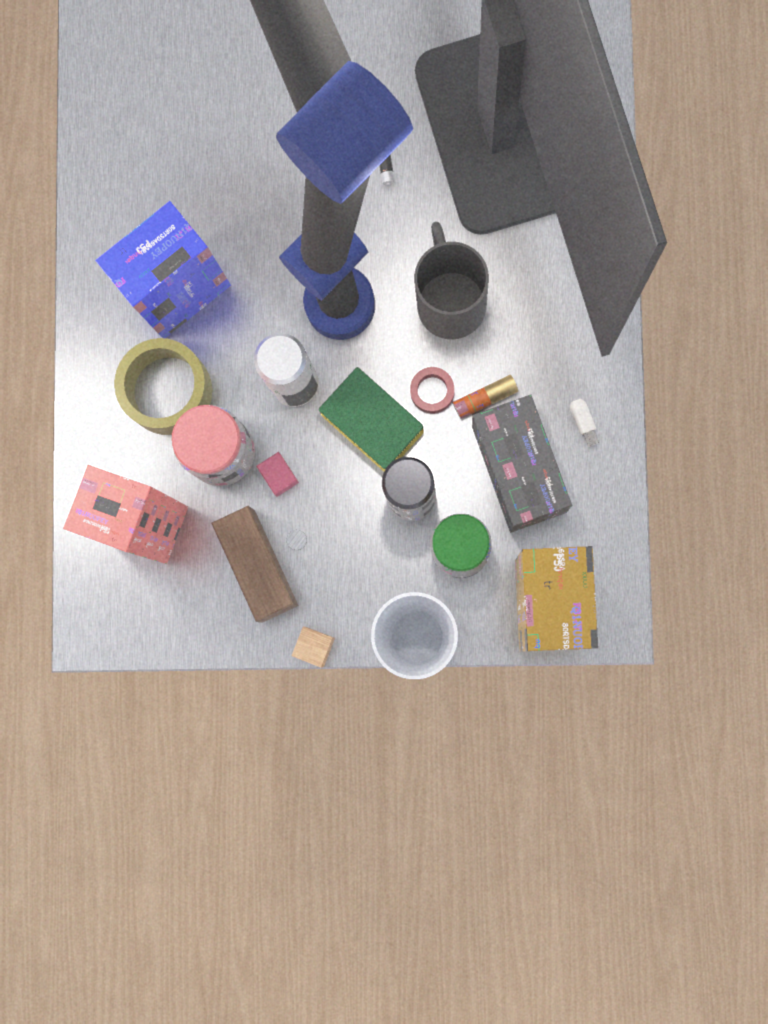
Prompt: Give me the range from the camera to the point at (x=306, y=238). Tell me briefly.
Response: Maybe 117 centimetres.

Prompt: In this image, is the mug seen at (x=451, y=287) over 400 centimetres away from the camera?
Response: No.

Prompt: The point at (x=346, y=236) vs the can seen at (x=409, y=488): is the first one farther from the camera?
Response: No.

